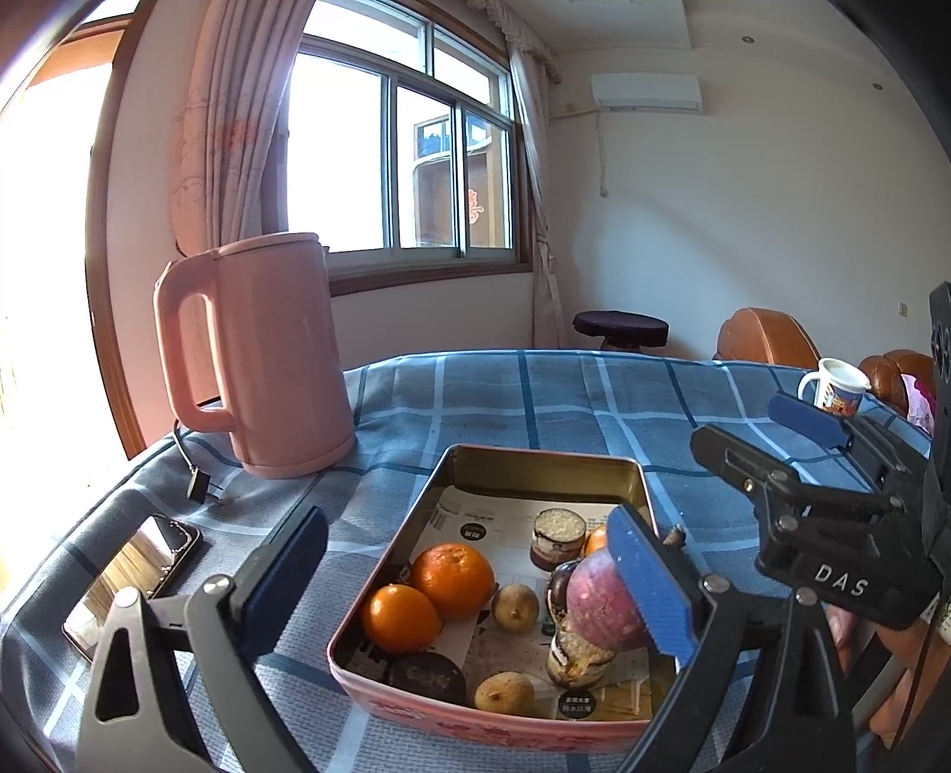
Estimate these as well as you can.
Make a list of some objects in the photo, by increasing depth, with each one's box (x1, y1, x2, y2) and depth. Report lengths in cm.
1. small brown longan: [474, 672, 534, 716]; 12.0 cm
2. orange fruit: [361, 585, 442, 655]; 14.3 cm
3. small brown longan: [492, 584, 540, 633]; 16.7 cm
4. orange fruit: [409, 543, 495, 620]; 17.4 cm
5. orange fruit: [583, 524, 607, 557]; 20.0 cm
6. pink electric kettle: [154, 234, 355, 478]; 31.1 cm
7. black round stool: [573, 310, 669, 353]; 192.7 cm

